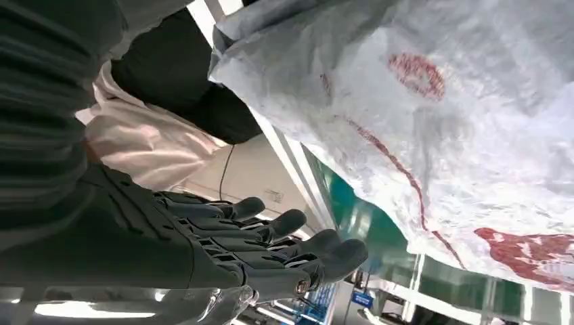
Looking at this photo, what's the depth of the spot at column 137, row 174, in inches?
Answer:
29.4 inches from the camera.
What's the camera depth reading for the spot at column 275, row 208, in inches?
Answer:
Its depth is about 38.2 inches.
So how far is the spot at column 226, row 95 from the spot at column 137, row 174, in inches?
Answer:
Close to 13.9 inches.
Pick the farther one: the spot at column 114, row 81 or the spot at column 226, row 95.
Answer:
The farther one is the spot at column 226, row 95.
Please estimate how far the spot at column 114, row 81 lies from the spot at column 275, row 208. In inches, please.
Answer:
It comes to 22.8 inches.
